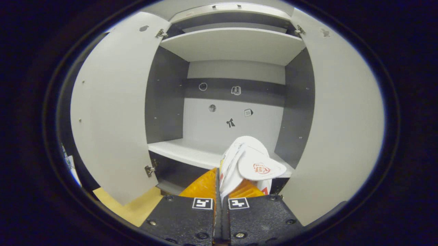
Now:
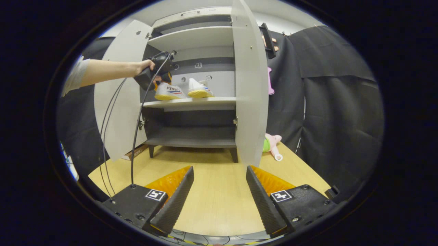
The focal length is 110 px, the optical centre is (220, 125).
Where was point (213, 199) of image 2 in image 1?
out of view
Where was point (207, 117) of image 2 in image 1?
hidden
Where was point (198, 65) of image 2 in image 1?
[235, 90]
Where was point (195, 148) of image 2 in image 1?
hidden
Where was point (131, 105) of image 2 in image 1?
[133, 151]
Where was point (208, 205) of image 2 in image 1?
out of view
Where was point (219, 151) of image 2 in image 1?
hidden
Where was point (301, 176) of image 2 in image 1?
out of view
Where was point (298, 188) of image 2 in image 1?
on the gripper
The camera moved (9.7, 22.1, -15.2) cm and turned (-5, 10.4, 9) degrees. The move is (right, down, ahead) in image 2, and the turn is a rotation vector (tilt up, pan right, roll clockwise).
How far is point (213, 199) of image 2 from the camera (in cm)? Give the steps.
Same point in image 1: out of view, so can't triangulate
Depth by eye ≈ 28.7 cm
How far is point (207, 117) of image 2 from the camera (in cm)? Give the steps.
Same point in image 1: hidden, so can't triangulate
Depth by eye ≈ 71.9 cm
